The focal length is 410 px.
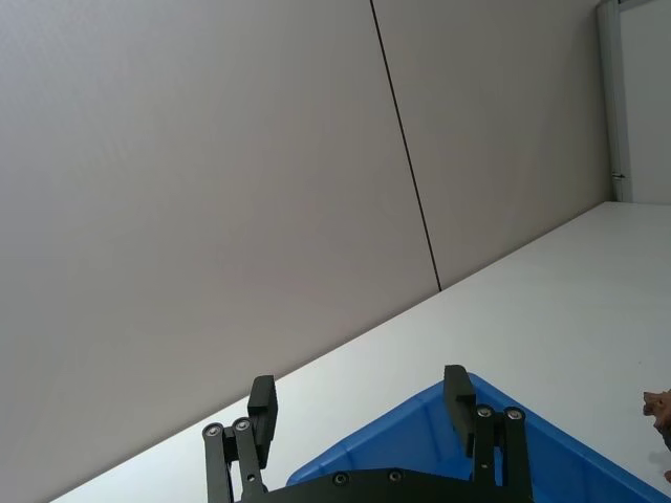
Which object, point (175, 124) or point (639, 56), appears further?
point (639, 56)

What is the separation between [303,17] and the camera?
50.1 cm

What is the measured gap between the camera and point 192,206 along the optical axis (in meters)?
0.476

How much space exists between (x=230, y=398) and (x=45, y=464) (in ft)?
0.656

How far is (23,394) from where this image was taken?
0.421m

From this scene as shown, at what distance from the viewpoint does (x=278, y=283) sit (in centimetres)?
53.7

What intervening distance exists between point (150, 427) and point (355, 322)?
0.957 feet

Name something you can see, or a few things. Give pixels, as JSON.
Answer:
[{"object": "lion", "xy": [662, 403]}]

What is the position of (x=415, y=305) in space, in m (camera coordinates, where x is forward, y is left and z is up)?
(0.641, -0.122, -0.093)

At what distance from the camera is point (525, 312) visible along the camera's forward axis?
1.751 feet

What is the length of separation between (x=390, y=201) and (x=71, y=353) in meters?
0.430

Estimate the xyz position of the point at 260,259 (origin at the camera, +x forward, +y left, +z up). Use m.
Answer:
(0.522, 0.097, -0.018)

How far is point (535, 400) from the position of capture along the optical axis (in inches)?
15.52

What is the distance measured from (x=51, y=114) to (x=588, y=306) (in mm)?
638

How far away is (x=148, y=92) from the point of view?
44.0 centimetres

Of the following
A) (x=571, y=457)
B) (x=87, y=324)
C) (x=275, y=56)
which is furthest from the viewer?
(x=275, y=56)

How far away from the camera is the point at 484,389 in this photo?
1.072 feet

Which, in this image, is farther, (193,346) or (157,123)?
(193,346)
